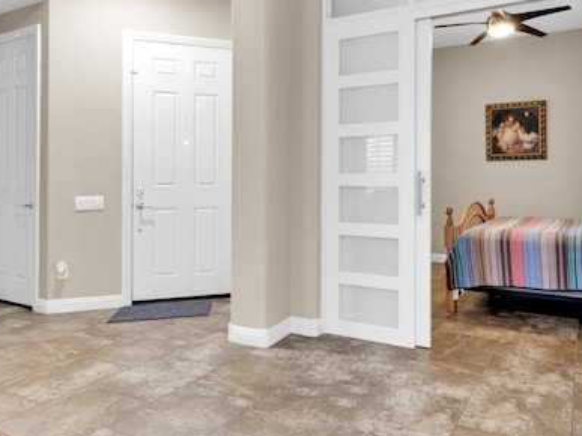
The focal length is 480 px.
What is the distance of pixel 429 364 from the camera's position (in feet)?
9.71

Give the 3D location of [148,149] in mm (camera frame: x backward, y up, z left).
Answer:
(-4667, 645, 1295)

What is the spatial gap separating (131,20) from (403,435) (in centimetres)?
415

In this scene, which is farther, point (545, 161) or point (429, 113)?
point (545, 161)

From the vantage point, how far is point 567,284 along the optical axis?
354 centimetres

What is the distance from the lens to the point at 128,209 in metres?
4.66

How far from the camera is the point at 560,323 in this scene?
3.66 metres

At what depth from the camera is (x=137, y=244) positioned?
4.71 m

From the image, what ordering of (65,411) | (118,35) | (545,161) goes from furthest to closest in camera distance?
(545,161)
(118,35)
(65,411)

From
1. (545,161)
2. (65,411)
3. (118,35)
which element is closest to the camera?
(65,411)

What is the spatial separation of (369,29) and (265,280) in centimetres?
189

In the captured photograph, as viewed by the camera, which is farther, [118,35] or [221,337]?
[118,35]

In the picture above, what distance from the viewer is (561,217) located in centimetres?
565

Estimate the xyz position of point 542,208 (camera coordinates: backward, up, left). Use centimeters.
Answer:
(-579, 12, -324)

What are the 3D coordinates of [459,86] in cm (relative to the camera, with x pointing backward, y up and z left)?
(-634, 184, -235)

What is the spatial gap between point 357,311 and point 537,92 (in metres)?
4.18

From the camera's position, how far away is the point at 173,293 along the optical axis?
4.83 meters

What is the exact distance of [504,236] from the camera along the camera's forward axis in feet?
12.8

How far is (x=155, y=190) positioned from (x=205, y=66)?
1271 millimetres

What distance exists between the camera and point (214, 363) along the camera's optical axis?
126 inches

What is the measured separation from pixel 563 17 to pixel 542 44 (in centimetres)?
60

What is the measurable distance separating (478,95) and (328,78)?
11.9 feet

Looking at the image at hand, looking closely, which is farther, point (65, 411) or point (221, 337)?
point (221, 337)
